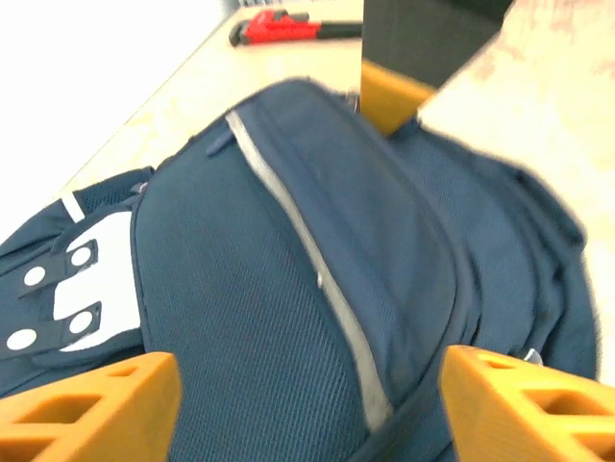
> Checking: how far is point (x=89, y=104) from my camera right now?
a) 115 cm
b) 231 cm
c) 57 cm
c) 57 cm
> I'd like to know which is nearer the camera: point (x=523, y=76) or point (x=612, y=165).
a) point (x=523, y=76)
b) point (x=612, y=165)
b) point (x=612, y=165)
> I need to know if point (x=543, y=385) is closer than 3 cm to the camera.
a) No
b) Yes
a) No
